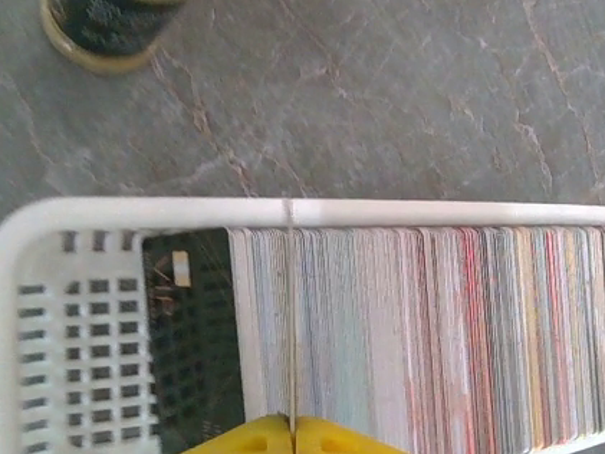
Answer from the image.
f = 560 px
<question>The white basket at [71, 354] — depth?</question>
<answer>About 186 mm</answer>
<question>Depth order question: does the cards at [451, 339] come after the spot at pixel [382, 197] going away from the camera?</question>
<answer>No</answer>
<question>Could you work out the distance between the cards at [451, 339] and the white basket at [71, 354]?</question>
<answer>About 129 mm</answer>
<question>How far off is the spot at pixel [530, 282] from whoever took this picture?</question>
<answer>About 212 mm</answer>
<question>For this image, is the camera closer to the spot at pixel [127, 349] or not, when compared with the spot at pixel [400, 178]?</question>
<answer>Yes</answer>
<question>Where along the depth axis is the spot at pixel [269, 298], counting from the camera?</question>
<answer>About 162 mm</answer>
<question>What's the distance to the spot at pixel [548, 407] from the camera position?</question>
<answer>About 213 mm</answer>
